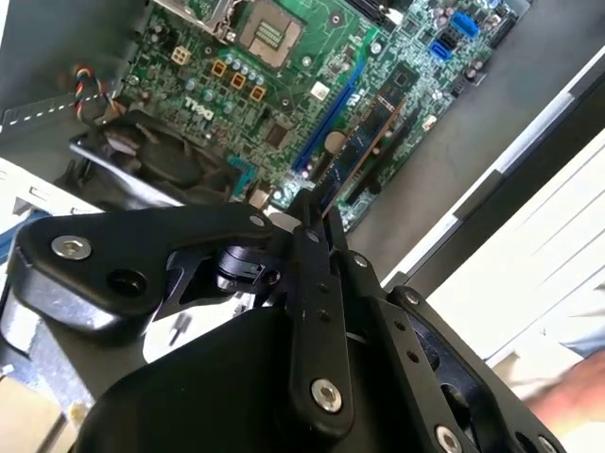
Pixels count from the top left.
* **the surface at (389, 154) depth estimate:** 338 millimeters
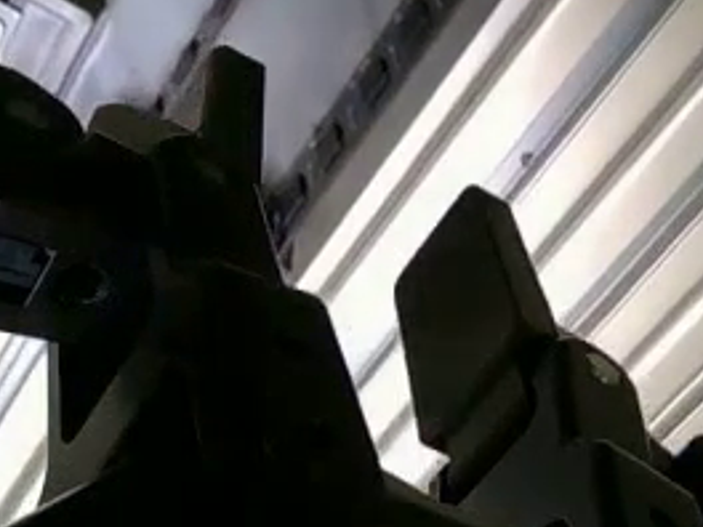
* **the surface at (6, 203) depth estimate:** 96 millimeters
